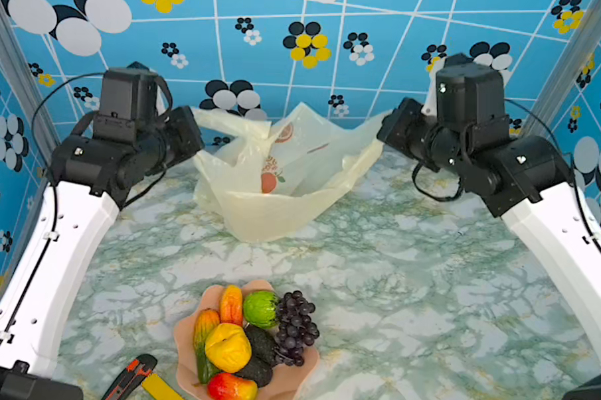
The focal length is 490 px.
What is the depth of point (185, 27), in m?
1.02
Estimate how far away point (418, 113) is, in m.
0.64
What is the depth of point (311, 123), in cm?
79.4
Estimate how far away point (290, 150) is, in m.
0.83
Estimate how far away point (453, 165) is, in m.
0.56
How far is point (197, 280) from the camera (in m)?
1.01
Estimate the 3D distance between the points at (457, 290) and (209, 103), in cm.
68.7
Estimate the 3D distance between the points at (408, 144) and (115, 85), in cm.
37.3
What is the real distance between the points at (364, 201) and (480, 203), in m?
0.27
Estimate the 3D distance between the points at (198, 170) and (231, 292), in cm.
25.2
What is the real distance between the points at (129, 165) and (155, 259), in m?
0.56
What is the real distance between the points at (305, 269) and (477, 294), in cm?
34.6
